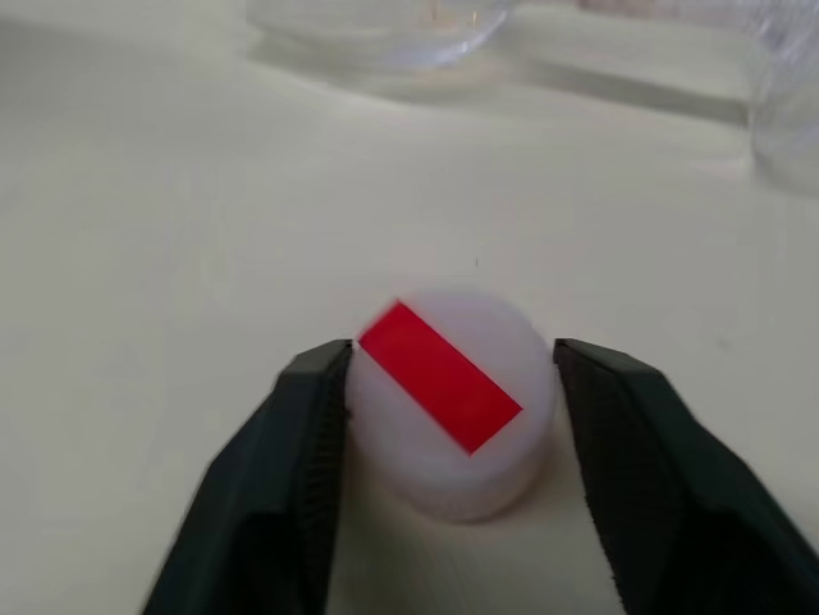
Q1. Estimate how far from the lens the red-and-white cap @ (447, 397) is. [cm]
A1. 8.5 cm

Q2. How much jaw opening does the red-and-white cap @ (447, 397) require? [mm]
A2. 35 mm

